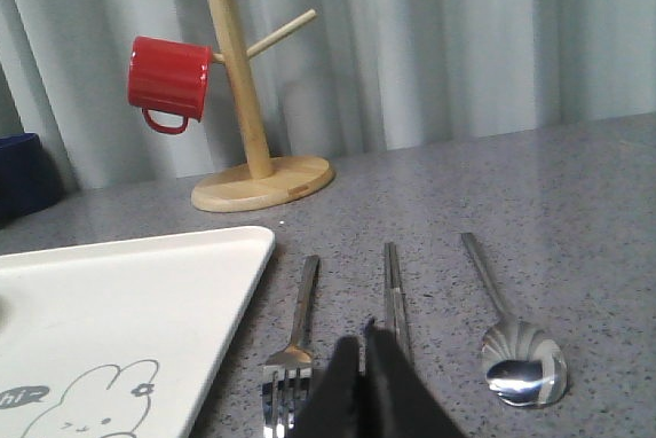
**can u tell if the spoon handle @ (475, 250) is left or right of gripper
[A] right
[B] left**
[A]

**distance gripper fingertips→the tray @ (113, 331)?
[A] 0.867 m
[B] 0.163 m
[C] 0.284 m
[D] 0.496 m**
[C]

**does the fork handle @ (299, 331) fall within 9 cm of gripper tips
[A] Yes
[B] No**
[B]

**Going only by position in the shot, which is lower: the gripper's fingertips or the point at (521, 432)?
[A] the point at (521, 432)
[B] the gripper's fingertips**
[A]

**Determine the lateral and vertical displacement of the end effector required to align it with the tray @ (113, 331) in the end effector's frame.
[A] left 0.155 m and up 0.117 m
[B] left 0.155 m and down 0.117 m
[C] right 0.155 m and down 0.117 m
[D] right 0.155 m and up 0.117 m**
[B]

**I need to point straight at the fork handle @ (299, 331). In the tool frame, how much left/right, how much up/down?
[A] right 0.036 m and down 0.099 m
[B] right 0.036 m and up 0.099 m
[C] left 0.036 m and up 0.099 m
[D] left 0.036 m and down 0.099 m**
[D]

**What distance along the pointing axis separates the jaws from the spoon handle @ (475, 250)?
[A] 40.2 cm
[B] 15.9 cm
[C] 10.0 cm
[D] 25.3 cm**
[D]

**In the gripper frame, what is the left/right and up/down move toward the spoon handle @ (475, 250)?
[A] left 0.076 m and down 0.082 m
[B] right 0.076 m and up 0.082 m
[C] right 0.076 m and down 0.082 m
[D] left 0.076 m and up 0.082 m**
[C]

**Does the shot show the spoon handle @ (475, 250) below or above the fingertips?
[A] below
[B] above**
[B]

